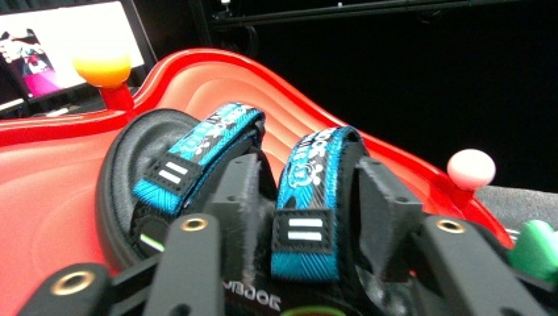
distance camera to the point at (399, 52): 120.9 centimeters.
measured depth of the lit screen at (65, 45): 140.5 centimeters.
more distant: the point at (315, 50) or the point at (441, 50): The point at (315, 50).
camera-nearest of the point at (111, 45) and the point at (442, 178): The point at (111, 45).
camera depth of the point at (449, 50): 112.9 centimeters.
